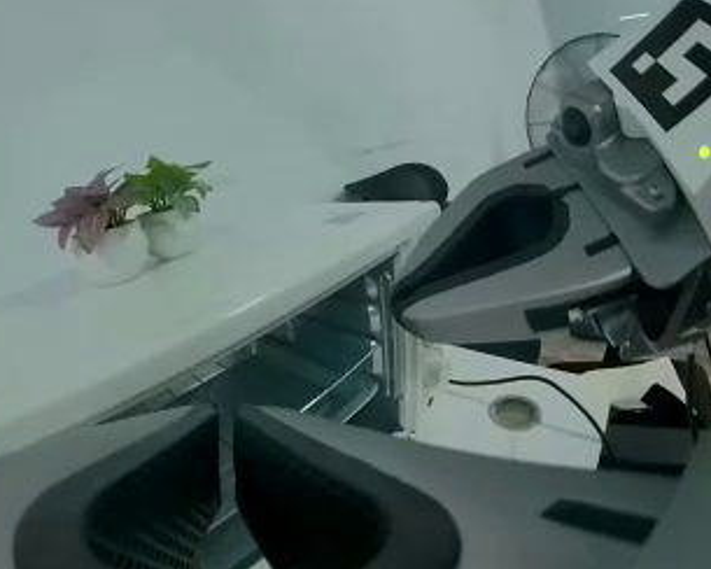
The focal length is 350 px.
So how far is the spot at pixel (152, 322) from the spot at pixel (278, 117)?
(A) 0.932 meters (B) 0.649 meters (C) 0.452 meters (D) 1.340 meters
B

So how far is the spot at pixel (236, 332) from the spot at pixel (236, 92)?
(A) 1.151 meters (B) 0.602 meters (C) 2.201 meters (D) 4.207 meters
B

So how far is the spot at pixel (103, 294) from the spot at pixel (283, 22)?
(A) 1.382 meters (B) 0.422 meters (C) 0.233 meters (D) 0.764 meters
D

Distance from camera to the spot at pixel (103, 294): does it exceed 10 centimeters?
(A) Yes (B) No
A

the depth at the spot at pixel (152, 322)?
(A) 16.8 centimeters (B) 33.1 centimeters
A

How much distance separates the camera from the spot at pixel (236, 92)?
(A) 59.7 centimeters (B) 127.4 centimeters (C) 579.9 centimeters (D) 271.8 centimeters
A

